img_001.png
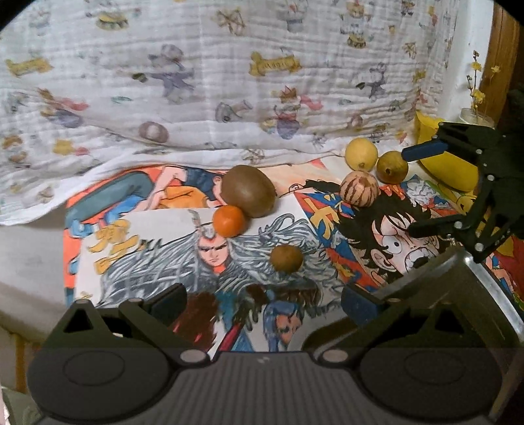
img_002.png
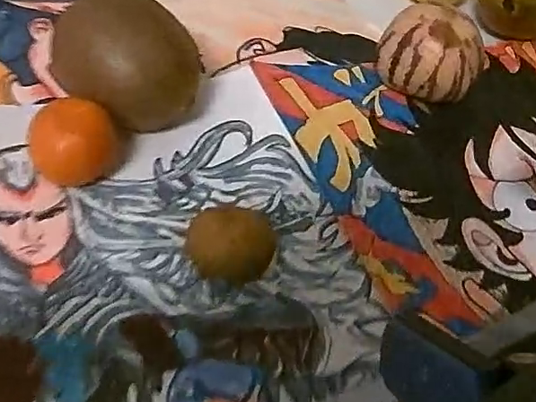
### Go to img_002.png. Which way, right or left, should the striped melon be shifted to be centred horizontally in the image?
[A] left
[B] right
[A] left

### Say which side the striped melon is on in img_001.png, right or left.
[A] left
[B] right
[B] right

